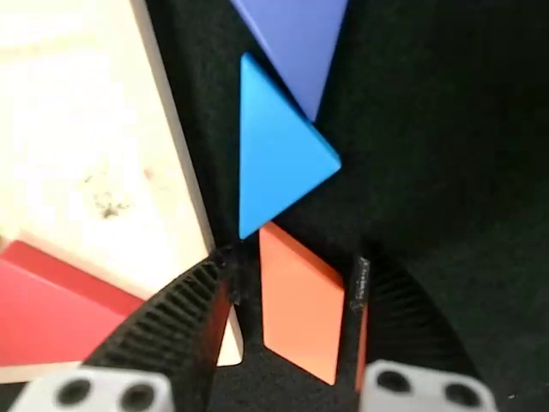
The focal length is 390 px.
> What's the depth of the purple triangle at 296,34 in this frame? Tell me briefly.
Roughly 8.0 centimeters from the viewpoint.
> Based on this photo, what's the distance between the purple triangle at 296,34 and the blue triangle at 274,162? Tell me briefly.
Just about 2.9 centimeters.
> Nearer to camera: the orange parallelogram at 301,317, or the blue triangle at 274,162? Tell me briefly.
The blue triangle, by the look of it.
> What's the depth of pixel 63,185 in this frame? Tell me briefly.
Estimated at 10.8 centimeters.
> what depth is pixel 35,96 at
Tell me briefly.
That's 9.3 centimeters.
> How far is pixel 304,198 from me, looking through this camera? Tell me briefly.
I'd estimate 10.9 centimeters.
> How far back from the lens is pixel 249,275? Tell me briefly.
Maybe 12.5 centimeters.
